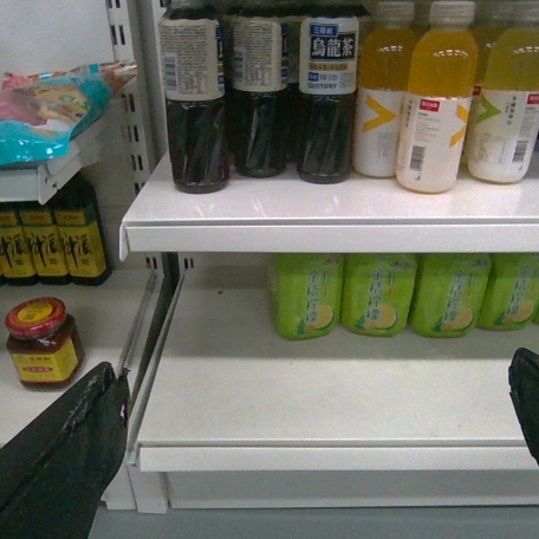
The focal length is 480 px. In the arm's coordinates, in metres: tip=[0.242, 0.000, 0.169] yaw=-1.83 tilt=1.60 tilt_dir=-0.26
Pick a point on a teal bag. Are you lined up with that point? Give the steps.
Teal bag: pixel (0, 124)
Spot straight below the gripper: below the picture
Error right in the picture ≈ -0.251 m
Error up in the picture ≈ 0.365 m
Picture right, in the arm's axes = (cos(yaw), sin(yaw)) = (cos(-1.83), sin(-1.83)) = (-0.256, -0.967)
Picture up, in the arm's axes = (-sin(yaw), cos(yaw)) = (0.967, -0.256)
Move = error right × picture right + error up × picture up = -0.251 × (-0.256, -0.967) + 0.365 × (0.967, -0.256) = (0.417, 0.149) m
Goal = tip + move = (0.242, 0.000) + (0.417, 0.149) = (0.659, 0.149) m
Distance to move = √(0.417² + 0.149²) = 0.443 m
Lined up (within 0.02 m)? 0.443 ≥ 0.02, so no
